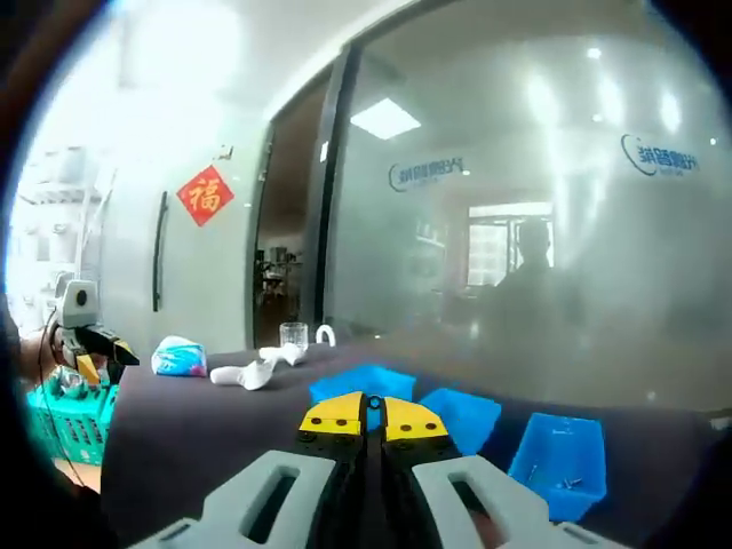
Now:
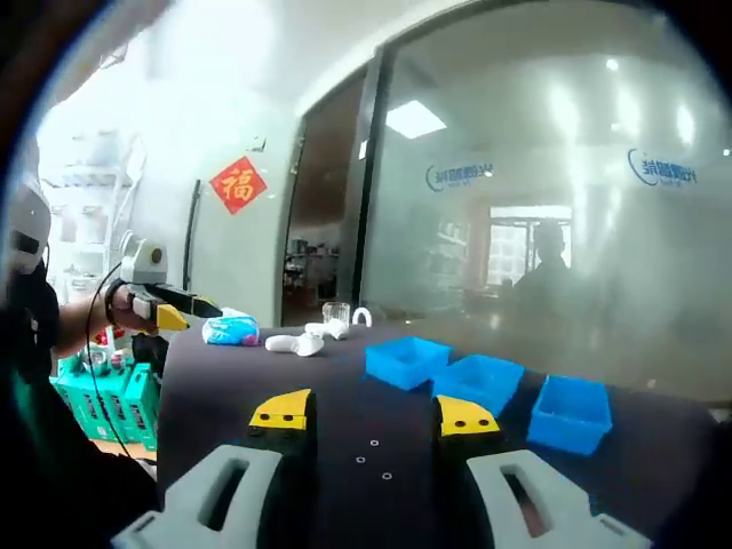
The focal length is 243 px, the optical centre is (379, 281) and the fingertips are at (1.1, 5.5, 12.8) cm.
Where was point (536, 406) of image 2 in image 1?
[518, 454]
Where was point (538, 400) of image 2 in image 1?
[520, 447]
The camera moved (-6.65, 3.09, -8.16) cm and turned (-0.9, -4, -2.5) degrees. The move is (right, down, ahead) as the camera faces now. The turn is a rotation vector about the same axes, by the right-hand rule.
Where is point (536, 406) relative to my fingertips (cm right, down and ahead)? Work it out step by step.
In image 1: (518, 454)
Lens distortion: too large to triangulate
Estimated depth ≈ 24.0 cm
Right of the camera ≈ 20.9 cm
Down from the camera ≈ 16.5 cm
From the fingertips = (right, down, depth) - fingertips = (20.9, 16.5, 24.0) - (1.1, 5.5, 12.8) = (19.8, 11.0, 11.2) cm
Between the fingers? no
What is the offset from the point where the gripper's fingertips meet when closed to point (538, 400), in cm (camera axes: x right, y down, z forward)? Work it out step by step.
In image 1: (520, 447)
Lens distortion: too large to triangulate
Estimated depth ≈ 25.2 cm
Right of the camera ≈ 21.9 cm
Down from the camera ≈ 16.4 cm
From the fingertips = (right, down, depth) - fingertips = (21.9, 16.4, 25.2) - (1.1, 5.5, 12.8) = (20.8, 10.9, 12.4) cm
Between the fingers? no
